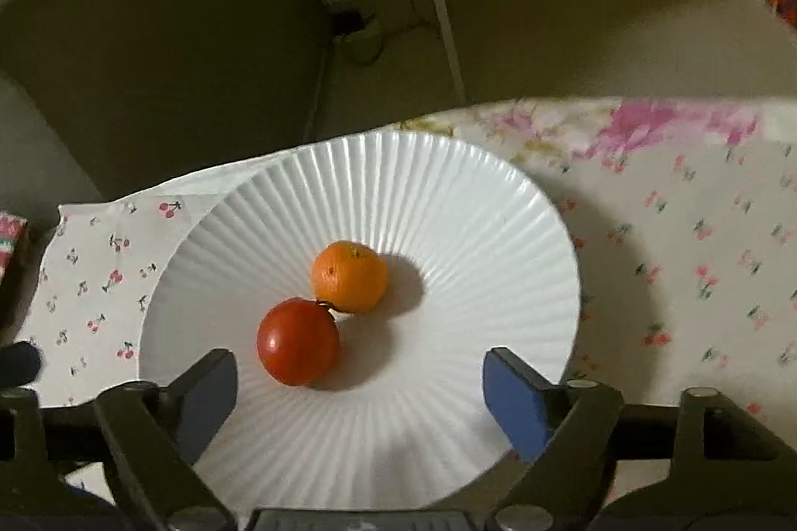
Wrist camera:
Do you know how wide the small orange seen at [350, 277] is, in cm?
3.9 cm.

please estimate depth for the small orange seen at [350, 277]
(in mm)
265 mm.

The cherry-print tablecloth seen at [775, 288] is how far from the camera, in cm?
22.3 cm.

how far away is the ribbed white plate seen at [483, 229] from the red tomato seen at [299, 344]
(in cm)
10.3 cm.

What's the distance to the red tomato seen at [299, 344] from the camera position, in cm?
24.0 cm.

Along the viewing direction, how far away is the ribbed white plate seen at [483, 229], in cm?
26.4 cm.

